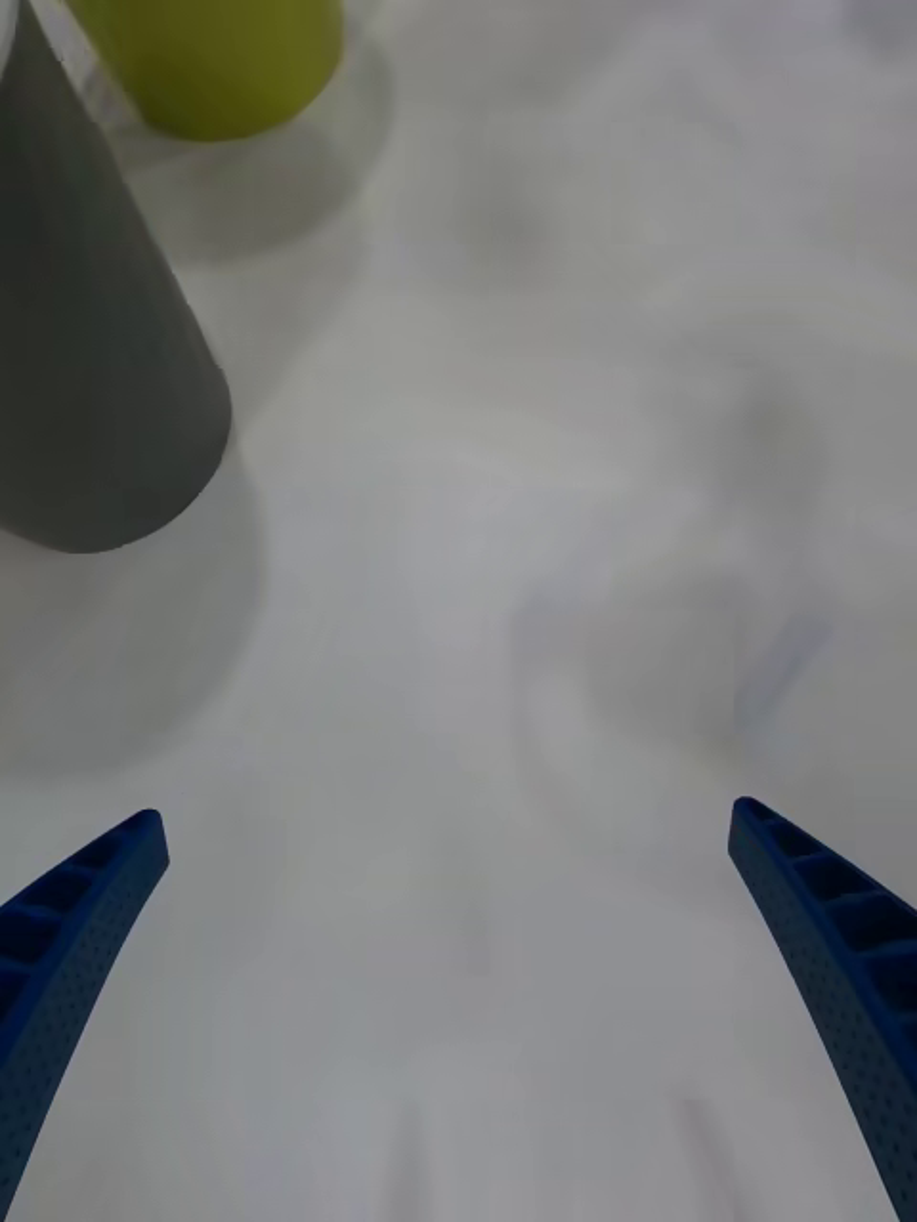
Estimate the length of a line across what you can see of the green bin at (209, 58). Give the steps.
Real span ≈ 13.7 cm
Edge pixels: (111, 71), (335, 71)
Span in the image = 335 - 111 = 224 px
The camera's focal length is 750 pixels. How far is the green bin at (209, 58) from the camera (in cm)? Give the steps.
Distance = focal length × real span / span in the image = 750 × 13.7 / 224 = 45.9 cm
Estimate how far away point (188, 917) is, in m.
0.354
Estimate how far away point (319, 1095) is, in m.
0.327
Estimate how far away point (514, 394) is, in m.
0.416
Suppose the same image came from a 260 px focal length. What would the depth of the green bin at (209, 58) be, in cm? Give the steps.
Distance = focal length × real span / span in the image = 260 × 13.7 / 224 = 15.9 cm
